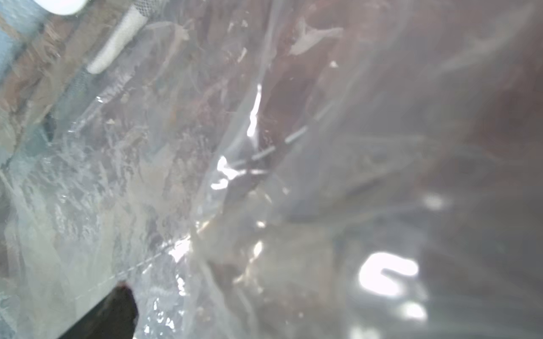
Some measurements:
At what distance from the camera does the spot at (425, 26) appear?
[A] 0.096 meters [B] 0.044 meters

[A] 0.096 meters

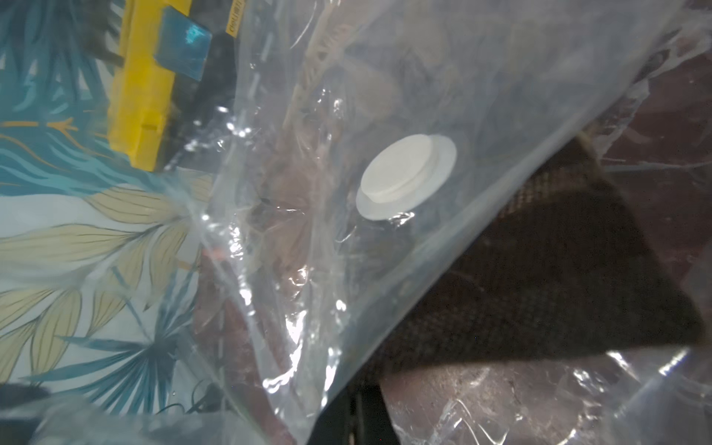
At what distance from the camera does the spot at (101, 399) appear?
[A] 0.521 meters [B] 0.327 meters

[A] 0.521 meters

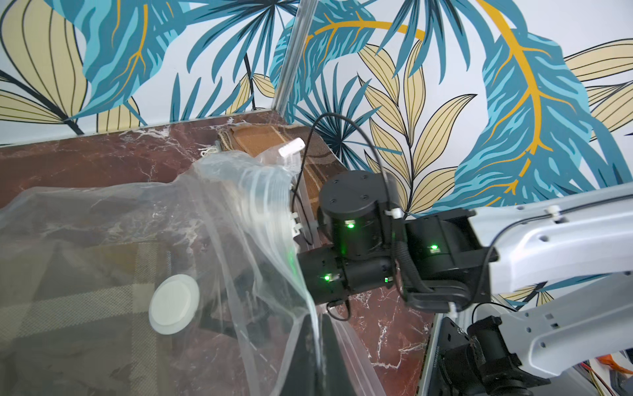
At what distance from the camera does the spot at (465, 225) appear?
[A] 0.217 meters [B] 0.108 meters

[A] 0.217 meters

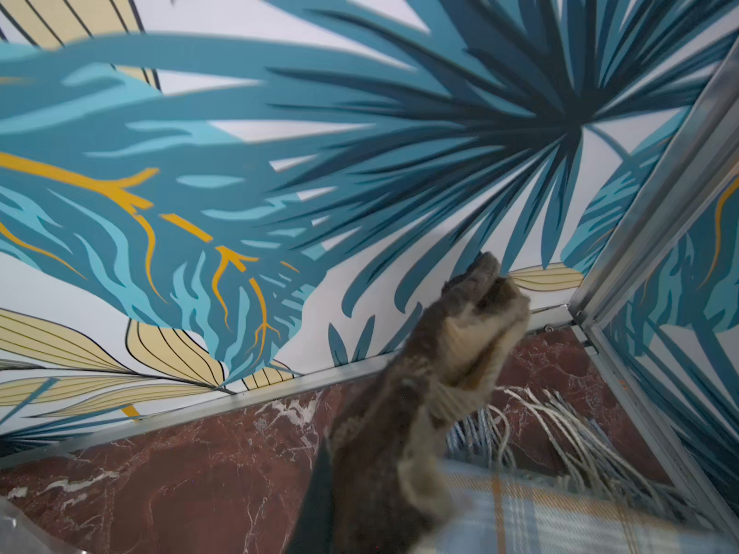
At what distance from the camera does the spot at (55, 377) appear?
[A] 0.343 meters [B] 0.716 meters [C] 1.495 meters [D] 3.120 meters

[A] 0.343 meters

